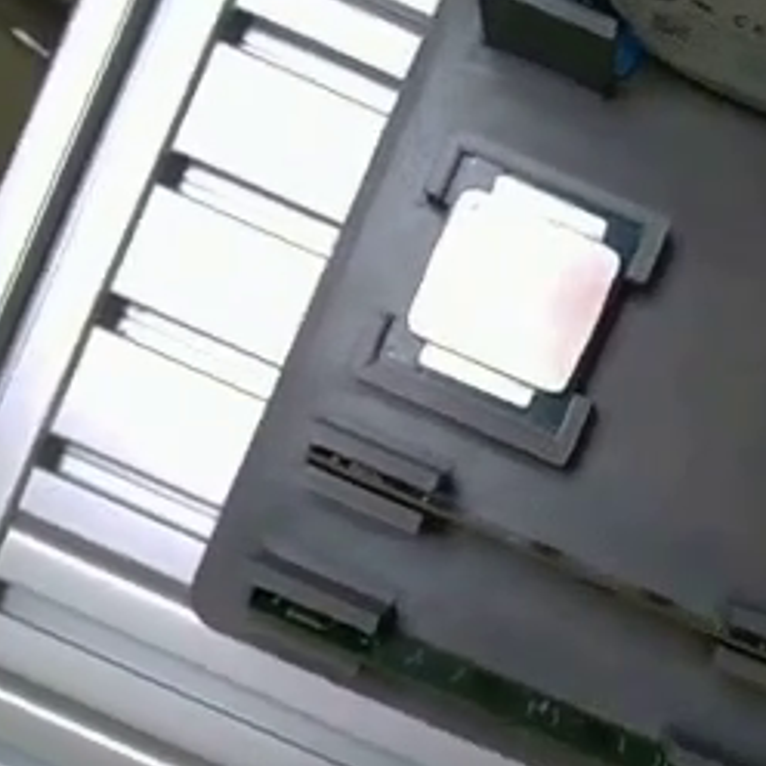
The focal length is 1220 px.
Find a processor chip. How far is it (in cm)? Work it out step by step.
Location: (514, 291)
Edge pixels: (484, 368), (551, 199)
Span in the image = sqrt((551 - 484)**2 + (368 - 199)**2) = 182 px
True span ~ 4.4 cm
Distance from the camera = focal length * true span / span in the image = 1220 * 4.4 / 182 = 29.5 cm
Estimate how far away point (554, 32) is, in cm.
27.3
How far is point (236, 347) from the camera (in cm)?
31.4
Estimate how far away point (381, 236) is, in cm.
30.4
